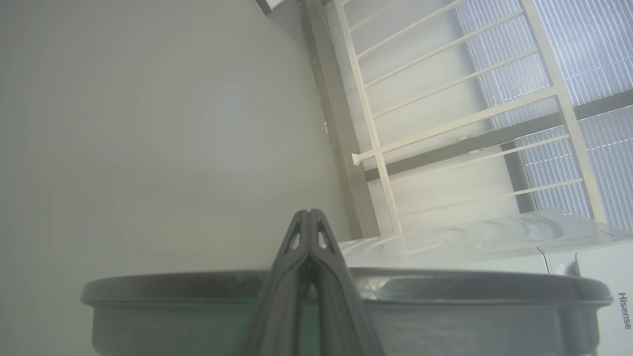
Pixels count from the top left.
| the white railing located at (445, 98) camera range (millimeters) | 1025 |
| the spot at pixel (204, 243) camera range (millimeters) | 593 |
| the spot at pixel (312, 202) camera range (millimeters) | 1017 |
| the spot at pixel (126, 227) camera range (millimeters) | 463 |
